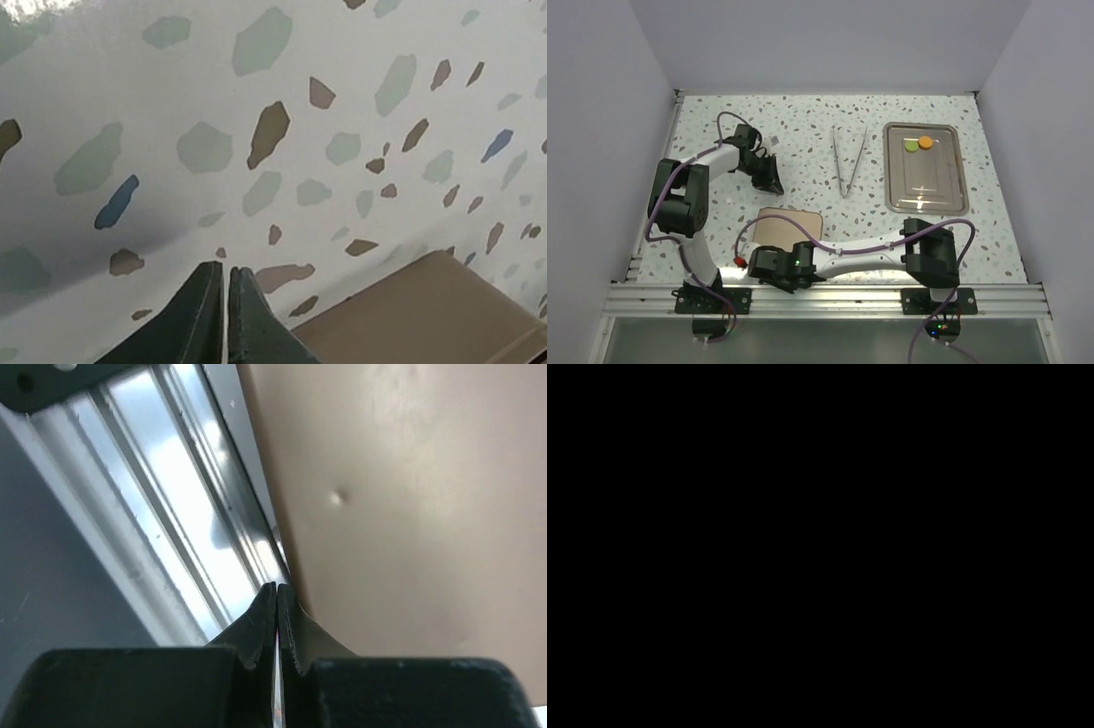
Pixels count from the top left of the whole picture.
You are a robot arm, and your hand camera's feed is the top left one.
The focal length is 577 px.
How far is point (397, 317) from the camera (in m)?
0.23
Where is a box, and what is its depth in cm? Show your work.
Location: (440, 329)
Opposite edges: (304, 323), (543, 325)
Apparent size = √((543 − 304)² + (325 − 323)²) = 239 px
Real size ≈ 9.3 cm
Depth = focal length × real size / apparent size = 577 × 9.3 / 239 = 22.5 cm
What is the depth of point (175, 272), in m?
0.17
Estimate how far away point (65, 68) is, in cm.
11.8
